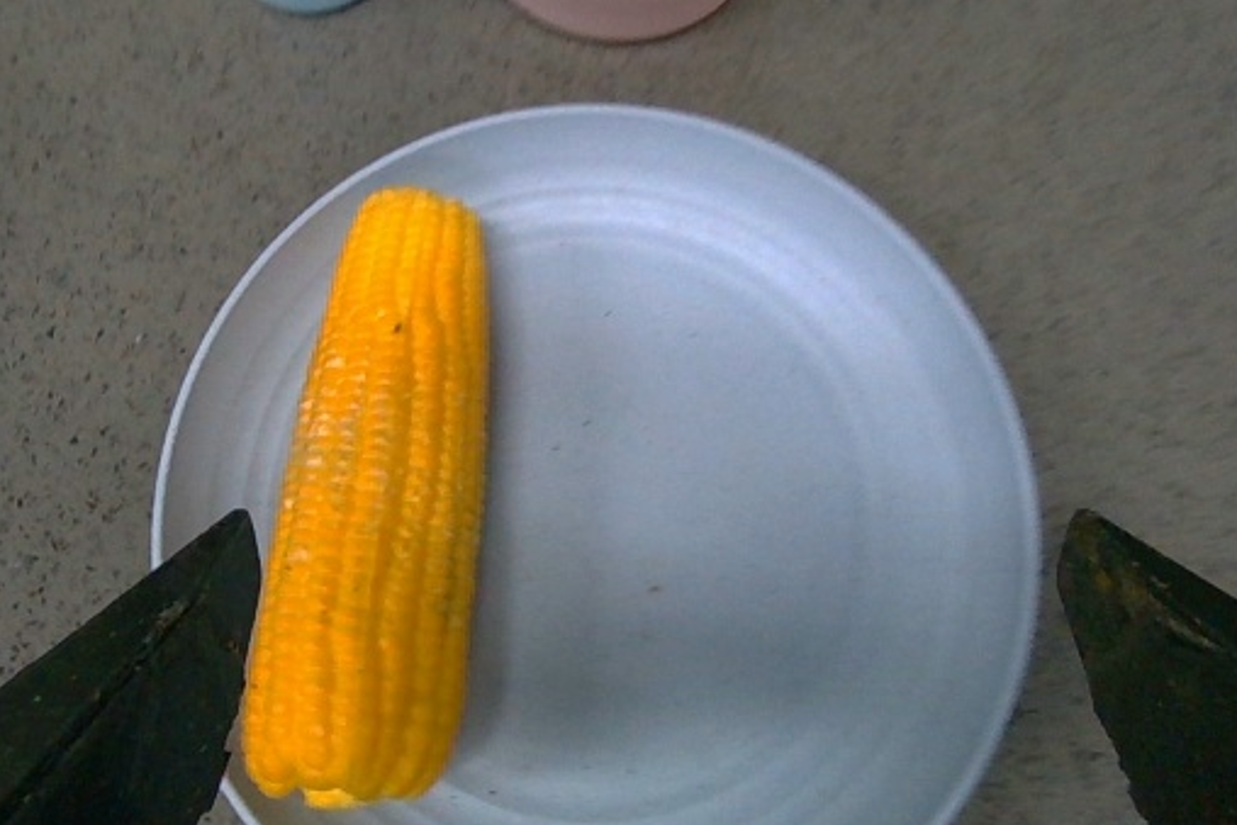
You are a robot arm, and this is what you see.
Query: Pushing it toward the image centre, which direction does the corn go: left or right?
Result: right
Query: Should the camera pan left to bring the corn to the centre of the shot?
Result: yes
